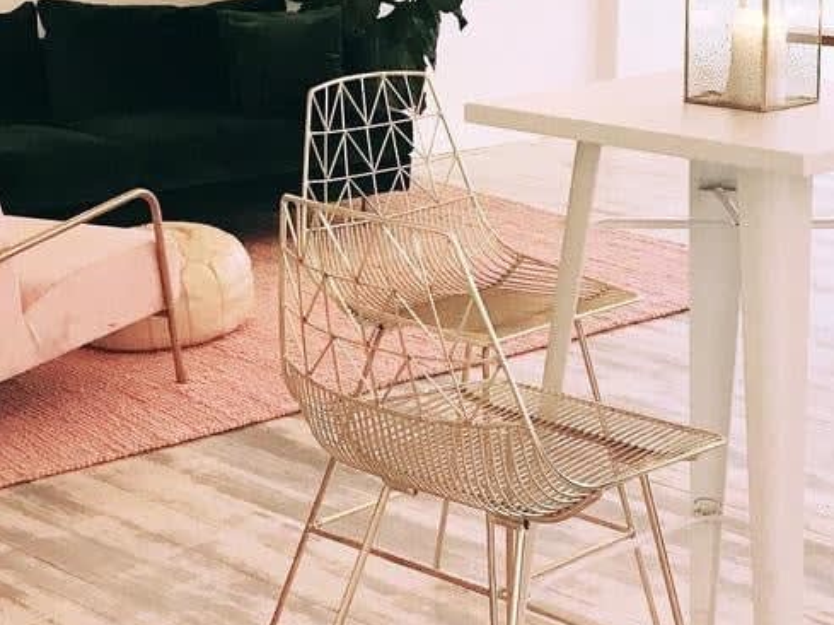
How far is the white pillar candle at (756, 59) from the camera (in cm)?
292.8
